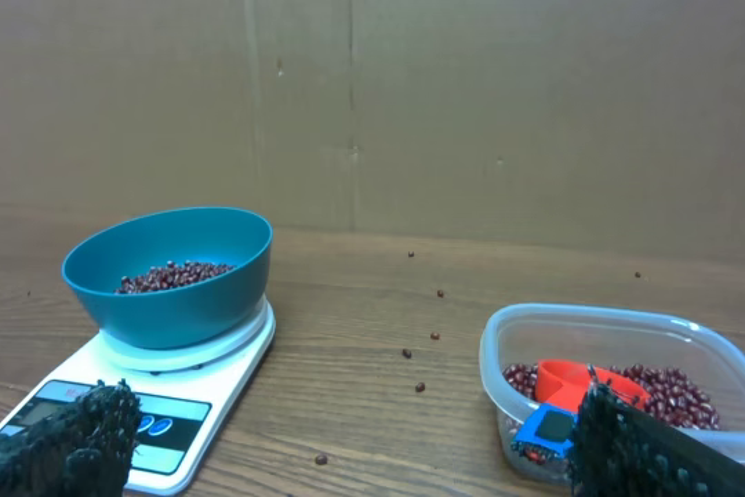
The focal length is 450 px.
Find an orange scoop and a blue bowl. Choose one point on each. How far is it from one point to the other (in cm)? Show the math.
Orange scoop: pixel (564, 384), depth ~ 26.3 cm
Blue bowl: pixel (173, 318), depth ~ 32.0 cm
Difference across the image ~ 25.7 cm
Depth difference = 32.0 - 26.3 = 5.7 cm
Total distance = sqrt(difference across the image**2 + depth difference**2) = sqrt(25.7**2 + 5.7**2) = 26.3 cm
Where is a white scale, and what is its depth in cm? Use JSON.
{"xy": [188, 381], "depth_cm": 34.0}
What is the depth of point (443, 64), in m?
0.538
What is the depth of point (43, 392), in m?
0.335
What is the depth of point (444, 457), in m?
0.300
